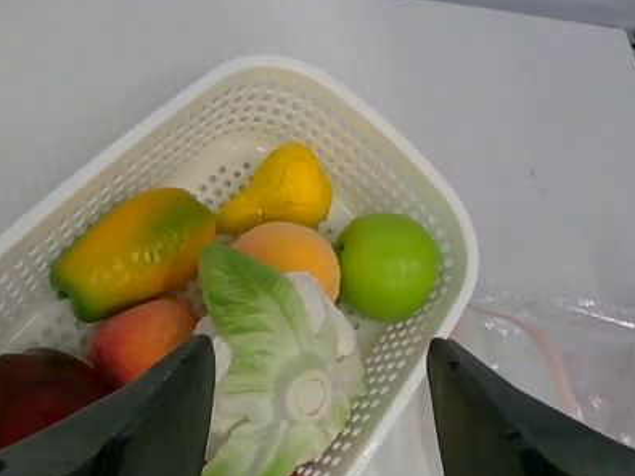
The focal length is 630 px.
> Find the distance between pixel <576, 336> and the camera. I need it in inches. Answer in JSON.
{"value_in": 22.7}
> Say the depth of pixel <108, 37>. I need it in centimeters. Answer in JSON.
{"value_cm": 51.9}
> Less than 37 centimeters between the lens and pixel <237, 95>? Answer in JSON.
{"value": false}
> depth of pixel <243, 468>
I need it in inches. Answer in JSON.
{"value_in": 13.0}
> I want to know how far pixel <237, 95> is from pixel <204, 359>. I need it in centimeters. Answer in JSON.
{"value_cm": 35.2}
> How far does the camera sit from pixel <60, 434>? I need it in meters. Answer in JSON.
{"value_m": 0.086}
